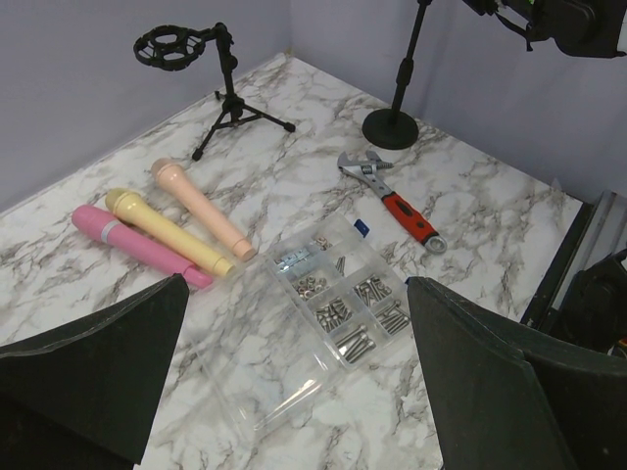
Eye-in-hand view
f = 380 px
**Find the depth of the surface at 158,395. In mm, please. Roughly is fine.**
124 millimeters

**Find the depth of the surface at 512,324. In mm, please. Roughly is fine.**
95 millimeters

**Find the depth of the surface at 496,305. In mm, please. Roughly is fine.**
548 millimeters

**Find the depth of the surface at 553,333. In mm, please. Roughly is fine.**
519 millimeters

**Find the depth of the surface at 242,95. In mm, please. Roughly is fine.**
805 millimeters

